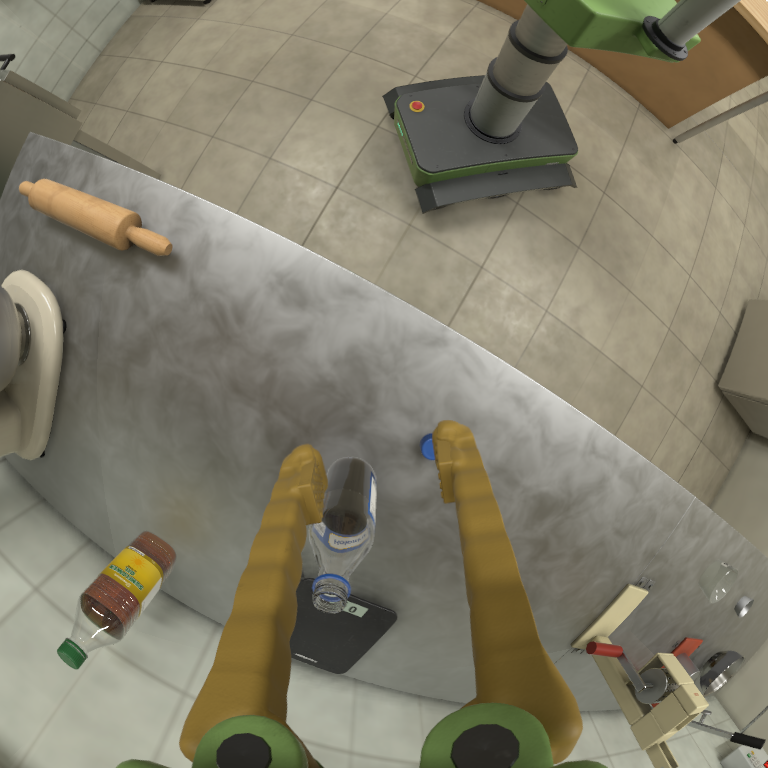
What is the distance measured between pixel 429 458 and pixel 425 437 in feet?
0.089

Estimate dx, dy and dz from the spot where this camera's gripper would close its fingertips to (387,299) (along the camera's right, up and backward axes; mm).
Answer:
(7, 137, -261)

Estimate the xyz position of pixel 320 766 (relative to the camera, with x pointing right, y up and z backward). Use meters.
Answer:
(-0.011, -0.068, -0.039)

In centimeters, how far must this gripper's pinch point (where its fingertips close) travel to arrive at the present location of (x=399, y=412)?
28.7

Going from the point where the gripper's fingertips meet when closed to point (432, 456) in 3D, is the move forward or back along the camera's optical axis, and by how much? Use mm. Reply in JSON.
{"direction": "forward", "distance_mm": 279}

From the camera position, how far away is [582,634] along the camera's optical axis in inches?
21.27

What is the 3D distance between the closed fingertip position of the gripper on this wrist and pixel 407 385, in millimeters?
284

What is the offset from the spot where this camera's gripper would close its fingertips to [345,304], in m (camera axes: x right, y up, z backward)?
(-0.044, 0.131, -0.261)

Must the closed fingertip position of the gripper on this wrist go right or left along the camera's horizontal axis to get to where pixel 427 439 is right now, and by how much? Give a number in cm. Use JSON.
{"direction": "right", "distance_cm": 5.6}

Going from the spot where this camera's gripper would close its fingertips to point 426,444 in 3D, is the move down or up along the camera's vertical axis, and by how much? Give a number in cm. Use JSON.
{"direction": "down", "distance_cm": 3.9}

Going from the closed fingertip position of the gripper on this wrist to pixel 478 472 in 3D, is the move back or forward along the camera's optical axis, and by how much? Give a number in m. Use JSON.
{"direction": "back", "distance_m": 0.049}

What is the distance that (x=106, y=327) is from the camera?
0.432 meters

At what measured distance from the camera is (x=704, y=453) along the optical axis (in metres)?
1.424

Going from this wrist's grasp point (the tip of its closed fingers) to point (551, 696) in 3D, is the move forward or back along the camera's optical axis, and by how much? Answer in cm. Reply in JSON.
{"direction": "back", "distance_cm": 13.3}

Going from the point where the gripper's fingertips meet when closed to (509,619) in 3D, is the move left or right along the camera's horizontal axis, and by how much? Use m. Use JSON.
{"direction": "right", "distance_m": 0.026}

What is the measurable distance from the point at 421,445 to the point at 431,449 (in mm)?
14

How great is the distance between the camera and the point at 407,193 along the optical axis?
1213 mm

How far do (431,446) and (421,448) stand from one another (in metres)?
0.013

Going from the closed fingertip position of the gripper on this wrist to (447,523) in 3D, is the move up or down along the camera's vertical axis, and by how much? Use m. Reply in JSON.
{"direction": "down", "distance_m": 0.162}

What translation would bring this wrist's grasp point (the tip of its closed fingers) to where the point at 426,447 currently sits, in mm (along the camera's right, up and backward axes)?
(55, -43, -277)
